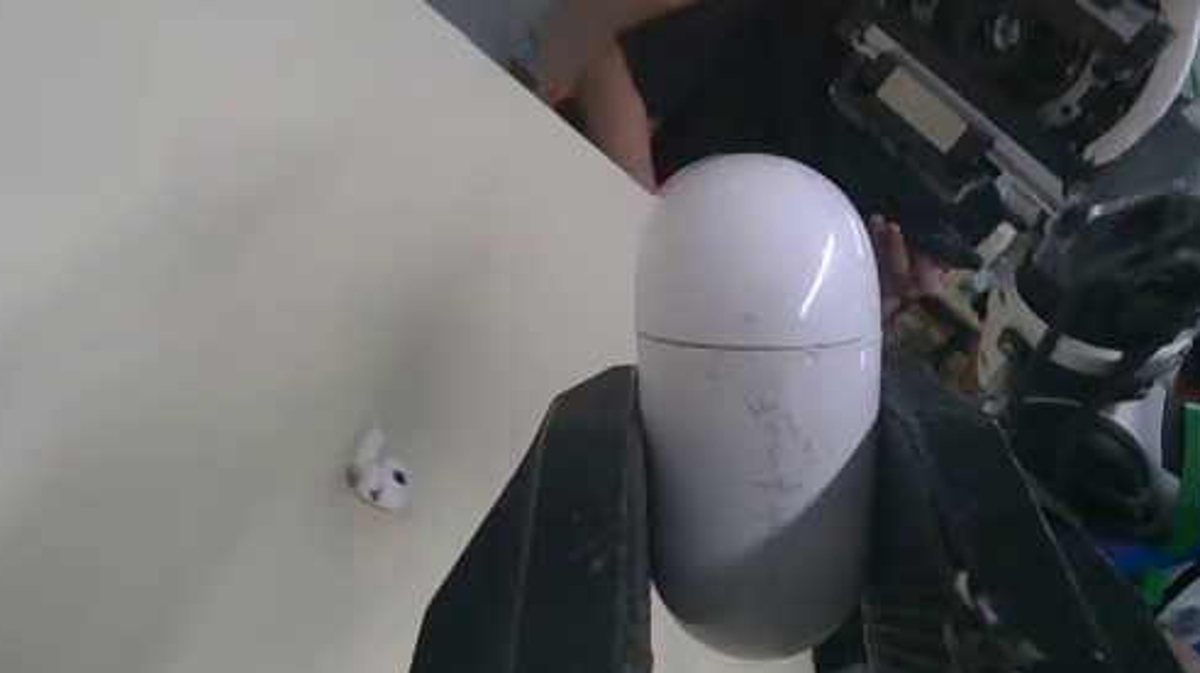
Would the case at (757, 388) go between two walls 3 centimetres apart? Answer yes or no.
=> yes
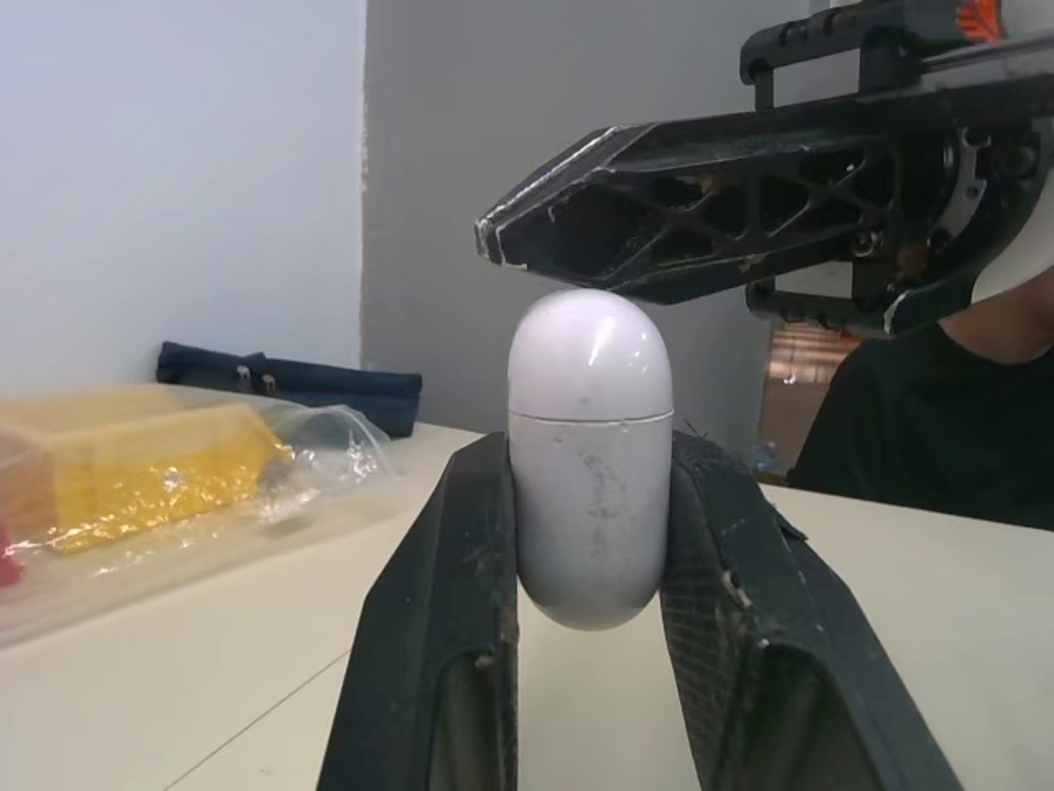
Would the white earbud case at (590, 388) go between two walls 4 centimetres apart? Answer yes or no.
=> yes
